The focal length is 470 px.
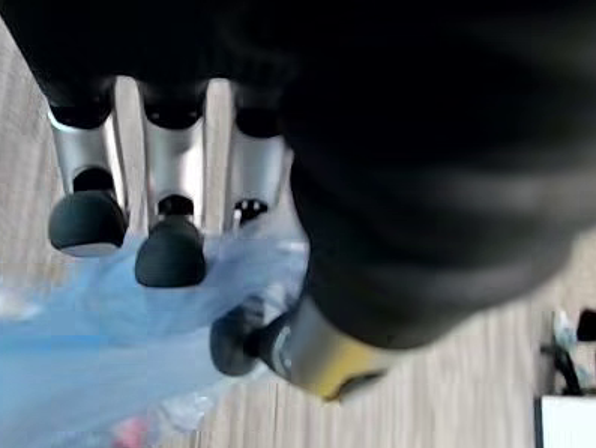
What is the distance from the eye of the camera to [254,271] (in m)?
0.14

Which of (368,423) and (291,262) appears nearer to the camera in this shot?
(291,262)

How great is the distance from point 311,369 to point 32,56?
0.285ft

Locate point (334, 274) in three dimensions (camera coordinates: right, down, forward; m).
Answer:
(0.006, 0.008, 0.077)

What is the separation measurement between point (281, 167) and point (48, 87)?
6.2cm

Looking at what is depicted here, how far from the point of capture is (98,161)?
0.452 ft

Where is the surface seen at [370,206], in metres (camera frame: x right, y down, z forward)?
(0.009, -0.002, 0.065)

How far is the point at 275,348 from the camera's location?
0.11 meters

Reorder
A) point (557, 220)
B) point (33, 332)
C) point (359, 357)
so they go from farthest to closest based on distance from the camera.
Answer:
point (33, 332) → point (359, 357) → point (557, 220)

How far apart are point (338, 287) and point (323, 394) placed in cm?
3.9

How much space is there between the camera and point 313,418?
0.92m

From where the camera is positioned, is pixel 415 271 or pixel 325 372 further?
pixel 325 372

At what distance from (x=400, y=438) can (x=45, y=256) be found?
92.3 centimetres

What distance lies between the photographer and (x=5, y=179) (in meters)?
0.57

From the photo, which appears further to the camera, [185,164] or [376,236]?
[185,164]

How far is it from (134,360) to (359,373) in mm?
105

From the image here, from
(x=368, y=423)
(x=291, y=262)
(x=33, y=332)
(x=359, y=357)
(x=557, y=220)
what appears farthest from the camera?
(x=368, y=423)

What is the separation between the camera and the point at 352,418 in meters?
1.00

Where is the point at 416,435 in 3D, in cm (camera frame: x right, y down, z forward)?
(30.3, 53.8, 117.0)

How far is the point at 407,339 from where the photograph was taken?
82mm

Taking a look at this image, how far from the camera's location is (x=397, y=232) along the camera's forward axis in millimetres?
64

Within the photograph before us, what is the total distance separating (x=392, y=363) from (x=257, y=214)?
0.228ft

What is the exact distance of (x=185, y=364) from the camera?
0.15 m
